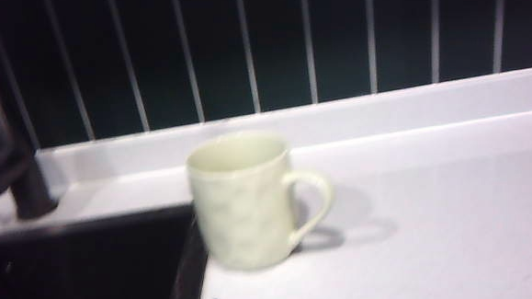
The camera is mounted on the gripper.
What gripper opening do I need for the mug at (244, 200)? (Unit: cm) Leave out the unit.
=> 11.9
Find the distance between the mug at (244, 200) and the camera. (Unit: cm) Leave out the unit.
=> 31.6
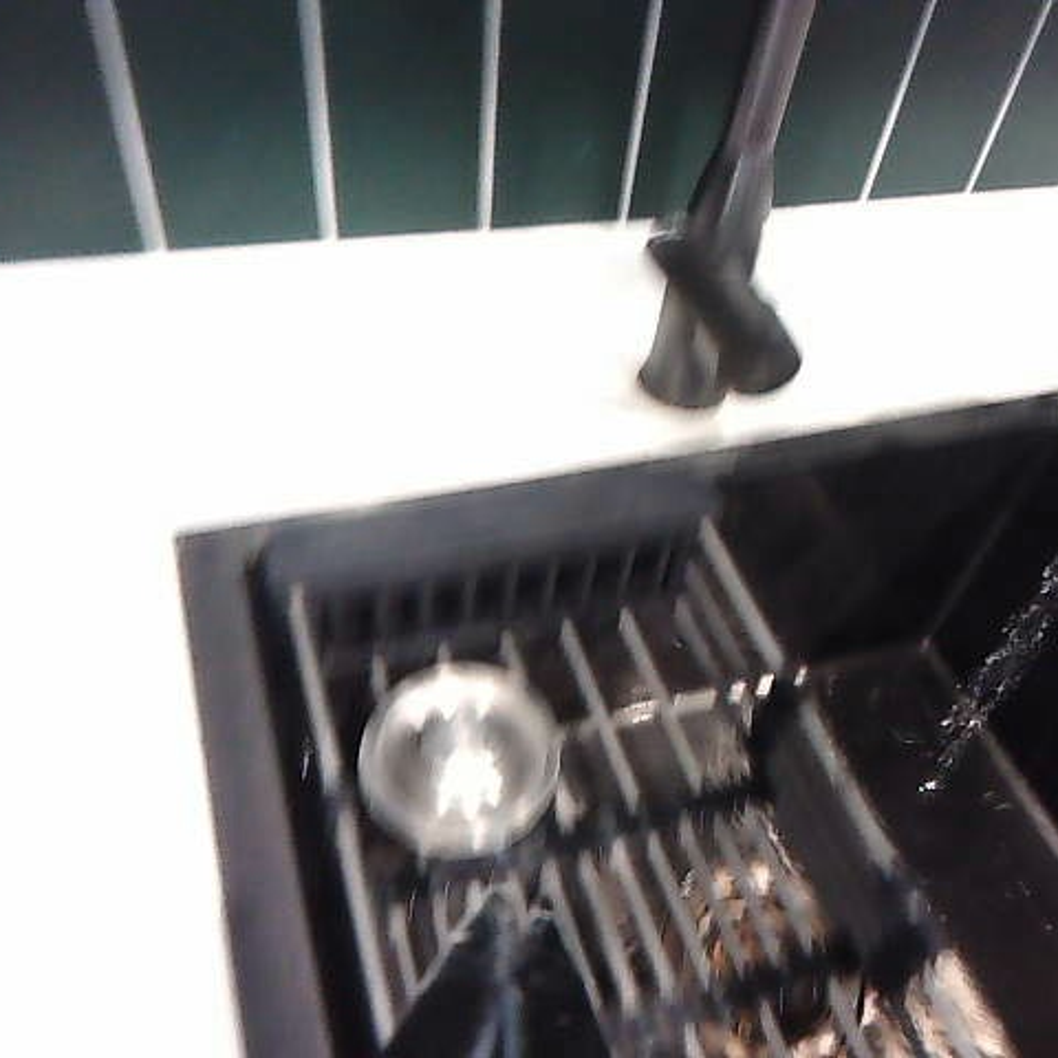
What gripper opening do I need for the round metal drain strainer at (461, 757)? (Unit: cm) Leave out the unit.
=> 8.5
Find the distance between the round metal drain strainer at (461, 757) and the camera. (Unit: cm) Leave out the unit.
=> 43.6
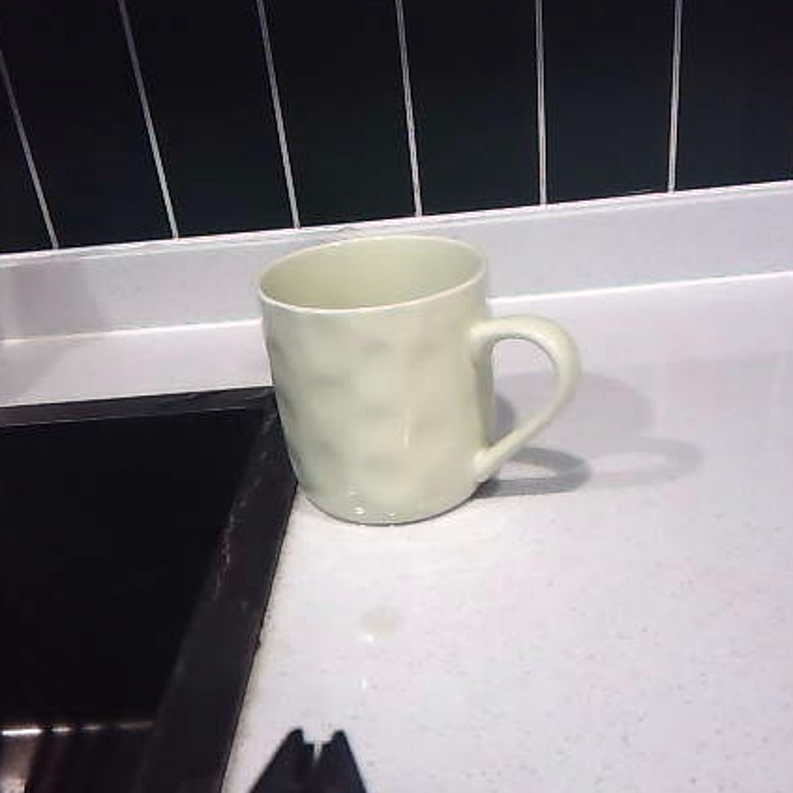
Find the distance between the mug at (372, 381) and the camera. (Unit: cm) Leave out the unit.
=> 29.7
